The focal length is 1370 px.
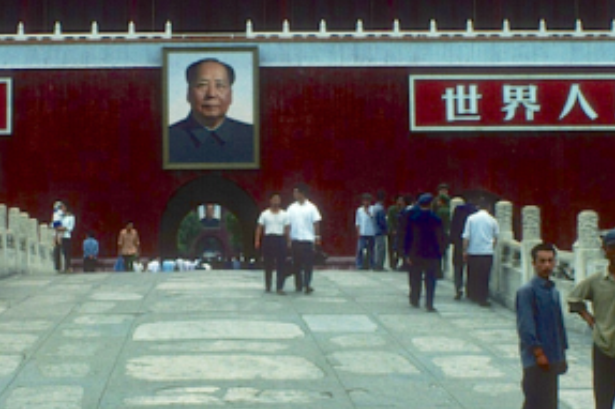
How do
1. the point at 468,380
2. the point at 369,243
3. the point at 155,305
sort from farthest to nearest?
the point at 369,243
the point at 155,305
the point at 468,380

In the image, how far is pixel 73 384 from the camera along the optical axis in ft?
38.5

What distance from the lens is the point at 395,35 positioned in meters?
28.4

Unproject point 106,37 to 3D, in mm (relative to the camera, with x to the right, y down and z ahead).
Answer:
(-4168, -3459, 28197)

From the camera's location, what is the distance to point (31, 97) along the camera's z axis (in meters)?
28.2

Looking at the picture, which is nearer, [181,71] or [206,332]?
[206,332]

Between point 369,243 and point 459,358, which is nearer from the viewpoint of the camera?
point 459,358

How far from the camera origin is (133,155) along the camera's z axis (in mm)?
28197

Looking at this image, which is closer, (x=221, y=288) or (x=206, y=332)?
(x=206, y=332)

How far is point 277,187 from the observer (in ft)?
92.9

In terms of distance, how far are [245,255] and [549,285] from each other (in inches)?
827

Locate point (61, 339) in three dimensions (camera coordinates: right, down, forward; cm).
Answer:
(-252, 138, 1402)

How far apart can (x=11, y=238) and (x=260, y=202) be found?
21.8 feet

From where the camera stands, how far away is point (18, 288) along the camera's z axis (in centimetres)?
1938

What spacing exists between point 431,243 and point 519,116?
12835 millimetres

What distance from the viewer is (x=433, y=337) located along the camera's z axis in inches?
560

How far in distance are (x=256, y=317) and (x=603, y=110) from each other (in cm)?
1509

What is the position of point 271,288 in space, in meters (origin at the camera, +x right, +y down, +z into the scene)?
(-0.48, 1.10, 18.18)

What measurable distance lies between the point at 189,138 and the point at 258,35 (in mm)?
2580

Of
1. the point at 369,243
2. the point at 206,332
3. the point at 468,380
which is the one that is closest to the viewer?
the point at 468,380

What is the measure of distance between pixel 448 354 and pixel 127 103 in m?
16.2

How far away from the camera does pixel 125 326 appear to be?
14869 mm

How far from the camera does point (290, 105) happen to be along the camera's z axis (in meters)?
28.4
